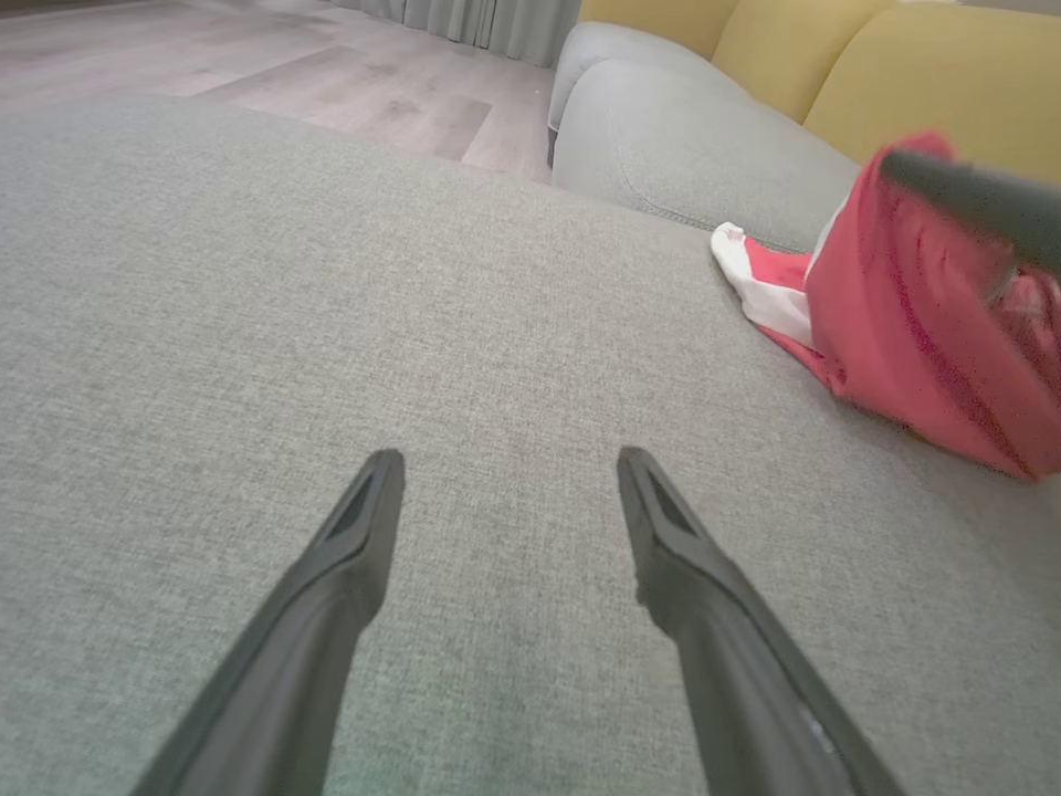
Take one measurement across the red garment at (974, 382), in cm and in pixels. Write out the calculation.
True size ≈ 13.6 cm
Edge pixels: (838, 216), (1049, 474)
Size in the image = √((1049 − 838)² + (474 − 216)²) = 333 px
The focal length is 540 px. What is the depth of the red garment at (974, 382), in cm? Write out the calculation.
Distance = focal length × true size ÷ size in the image = 540 × 13.6 ÷ 333 = 22.1 cm
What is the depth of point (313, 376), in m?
0.175
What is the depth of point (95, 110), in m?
0.311
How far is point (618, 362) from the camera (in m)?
0.216
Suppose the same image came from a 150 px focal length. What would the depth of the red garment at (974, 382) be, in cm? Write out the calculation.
Distance = focal length × true size ÷ size in the image = 150 × 13.6 ÷ 333 = 6.1 cm
